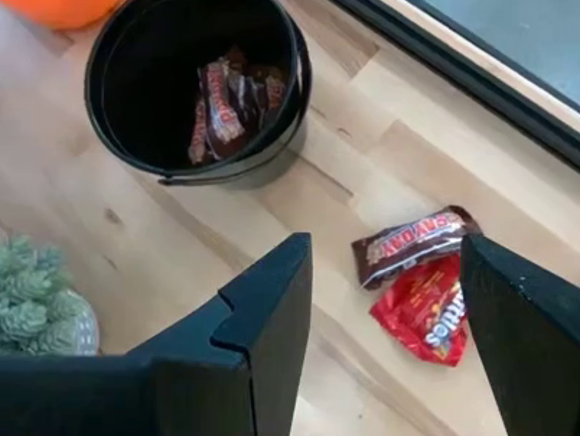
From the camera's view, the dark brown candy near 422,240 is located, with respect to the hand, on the right.
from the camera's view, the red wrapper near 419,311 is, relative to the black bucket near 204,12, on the right.
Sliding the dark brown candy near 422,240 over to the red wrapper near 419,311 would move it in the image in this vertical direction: down.
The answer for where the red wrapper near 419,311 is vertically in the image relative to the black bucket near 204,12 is down.
